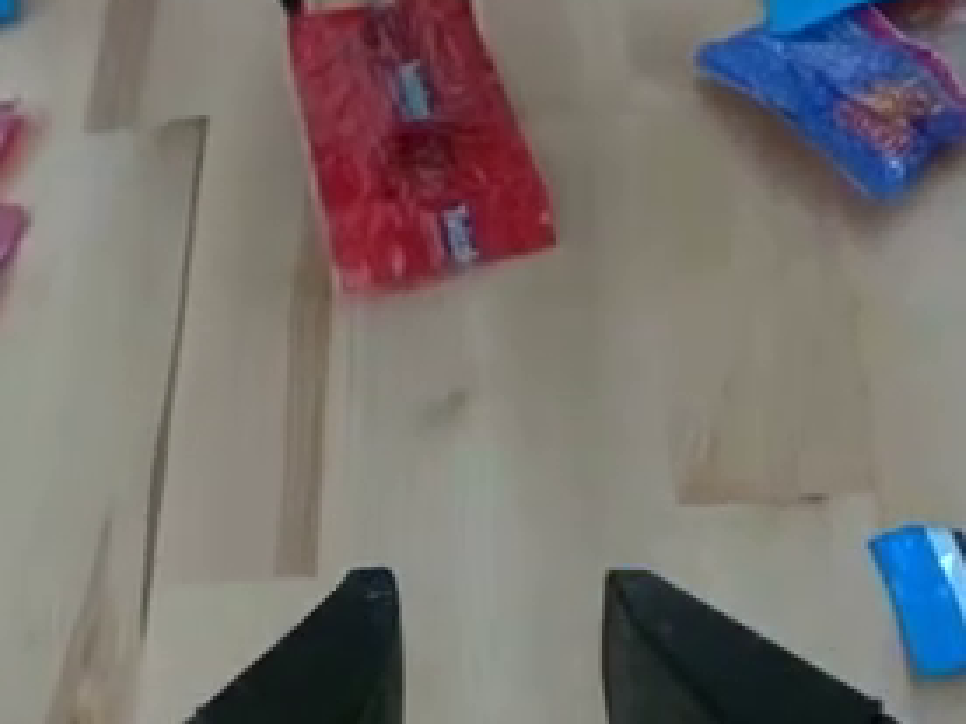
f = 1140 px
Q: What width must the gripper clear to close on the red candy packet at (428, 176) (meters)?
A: roughly 0.059 meters
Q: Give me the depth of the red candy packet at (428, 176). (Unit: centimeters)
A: roughly 32.1 centimeters
